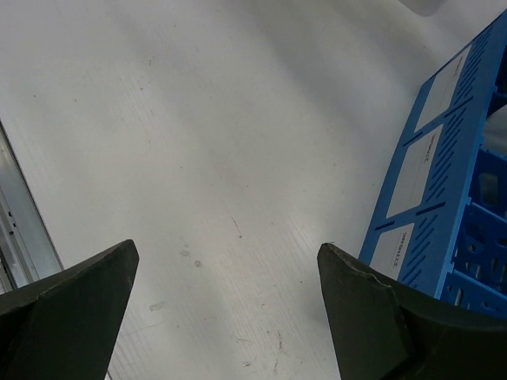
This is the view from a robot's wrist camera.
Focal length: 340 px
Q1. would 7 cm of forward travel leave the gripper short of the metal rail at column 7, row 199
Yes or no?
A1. Yes.

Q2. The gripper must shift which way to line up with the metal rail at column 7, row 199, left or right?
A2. Left.

